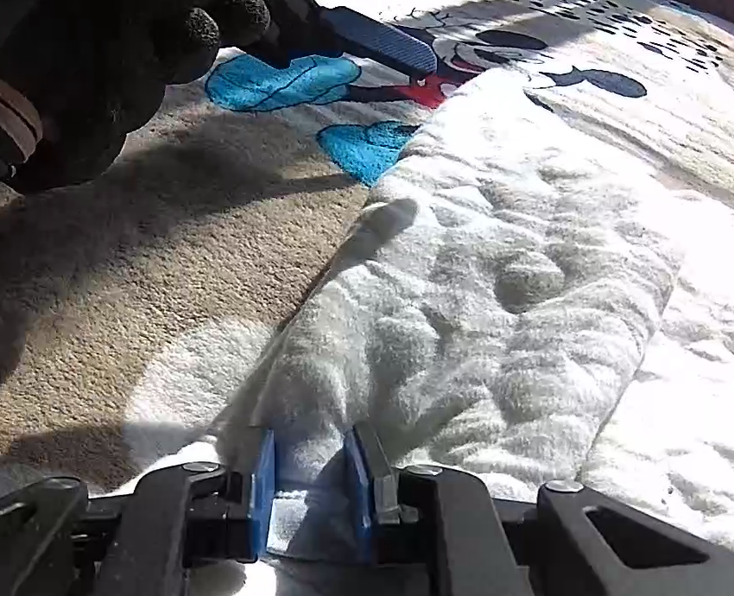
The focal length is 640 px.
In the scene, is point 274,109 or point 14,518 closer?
point 14,518

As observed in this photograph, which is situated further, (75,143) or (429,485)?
(75,143)

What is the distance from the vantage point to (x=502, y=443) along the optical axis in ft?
0.429

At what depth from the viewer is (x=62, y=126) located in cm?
15.1

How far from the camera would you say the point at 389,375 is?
5.62 inches

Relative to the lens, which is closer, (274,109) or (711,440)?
(711,440)

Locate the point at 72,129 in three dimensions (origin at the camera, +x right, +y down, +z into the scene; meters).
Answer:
(-0.077, -0.045, 0.153)

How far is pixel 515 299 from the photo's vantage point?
159 millimetres

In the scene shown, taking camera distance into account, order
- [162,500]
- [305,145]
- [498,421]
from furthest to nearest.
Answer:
[305,145], [498,421], [162,500]

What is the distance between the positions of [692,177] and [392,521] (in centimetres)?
35.0

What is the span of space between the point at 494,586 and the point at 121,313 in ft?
0.539

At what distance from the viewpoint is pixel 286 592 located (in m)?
0.118

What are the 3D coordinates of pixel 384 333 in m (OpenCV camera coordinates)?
(0.004, 0.008, 0.148)

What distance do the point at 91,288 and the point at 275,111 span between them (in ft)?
0.521

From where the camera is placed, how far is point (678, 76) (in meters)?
0.560

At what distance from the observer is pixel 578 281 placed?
170mm

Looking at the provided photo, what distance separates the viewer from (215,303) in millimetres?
209

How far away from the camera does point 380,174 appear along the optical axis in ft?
0.952

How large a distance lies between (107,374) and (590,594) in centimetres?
15.3

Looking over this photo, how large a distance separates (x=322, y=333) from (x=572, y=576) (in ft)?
0.277

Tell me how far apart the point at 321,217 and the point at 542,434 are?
148 mm

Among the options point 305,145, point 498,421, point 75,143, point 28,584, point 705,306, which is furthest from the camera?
point 305,145

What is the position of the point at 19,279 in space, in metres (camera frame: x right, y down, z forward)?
(-0.121, -0.006, 0.201)
